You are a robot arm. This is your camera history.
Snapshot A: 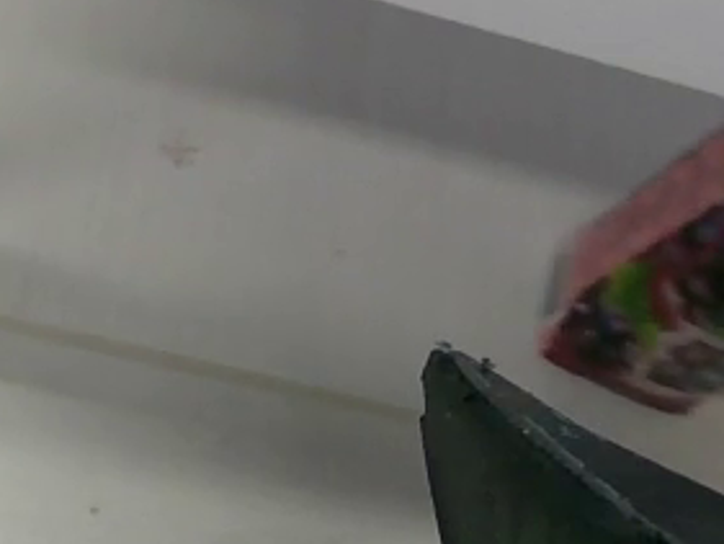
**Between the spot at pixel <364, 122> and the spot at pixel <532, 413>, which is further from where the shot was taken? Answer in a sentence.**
The spot at pixel <364, 122> is further.

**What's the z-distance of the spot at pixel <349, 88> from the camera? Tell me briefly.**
Around 0.456 m.

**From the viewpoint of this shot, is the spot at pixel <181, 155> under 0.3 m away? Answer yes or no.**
no

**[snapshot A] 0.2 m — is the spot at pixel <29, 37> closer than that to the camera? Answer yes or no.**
no

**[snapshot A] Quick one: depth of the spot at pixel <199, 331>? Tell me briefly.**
0.388 m.

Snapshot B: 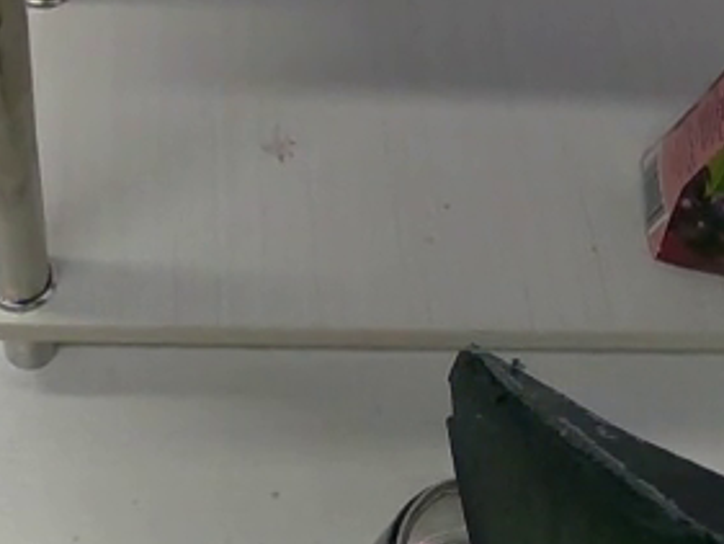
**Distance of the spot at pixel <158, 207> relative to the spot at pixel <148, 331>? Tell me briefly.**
Roughly 0.056 m.

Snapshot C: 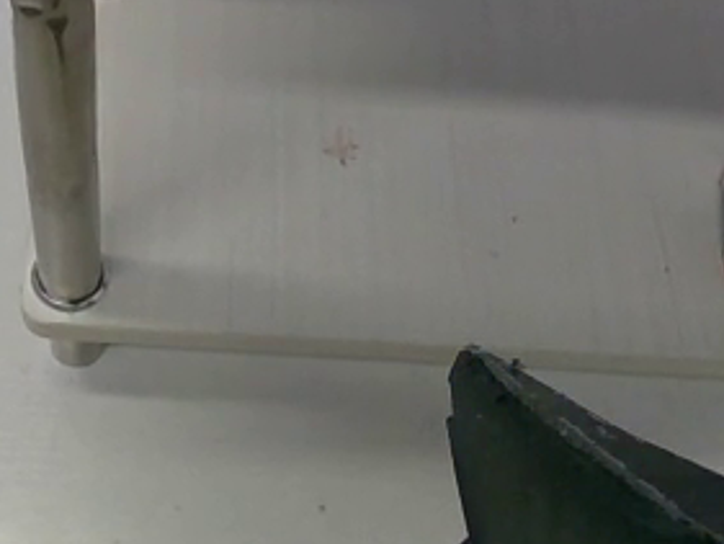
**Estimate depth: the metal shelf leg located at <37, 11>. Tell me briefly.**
Roughly 0.233 m from the viewpoint.

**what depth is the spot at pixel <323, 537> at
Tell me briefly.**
Close to 0.430 m.

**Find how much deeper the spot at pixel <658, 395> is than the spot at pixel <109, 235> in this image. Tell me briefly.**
Just about 0.096 m.

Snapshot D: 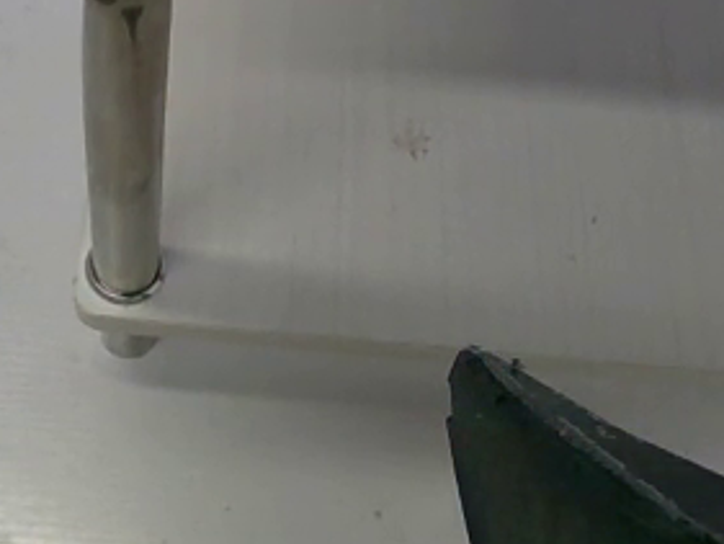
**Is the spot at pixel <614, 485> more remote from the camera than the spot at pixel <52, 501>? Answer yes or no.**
no

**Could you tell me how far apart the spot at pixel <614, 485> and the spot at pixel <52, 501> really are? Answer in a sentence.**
I'd say 0.341 m.

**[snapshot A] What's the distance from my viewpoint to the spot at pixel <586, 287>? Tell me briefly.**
0.408 m, roughly.

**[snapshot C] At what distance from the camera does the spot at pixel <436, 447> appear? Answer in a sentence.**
Its depth is about 0.459 m.

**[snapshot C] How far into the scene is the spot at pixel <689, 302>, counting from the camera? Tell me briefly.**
0.442 m.

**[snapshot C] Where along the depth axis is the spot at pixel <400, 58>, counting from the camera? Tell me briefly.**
Close to 0.468 m.

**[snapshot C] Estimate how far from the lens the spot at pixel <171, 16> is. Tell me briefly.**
Estimated at 0.451 m.

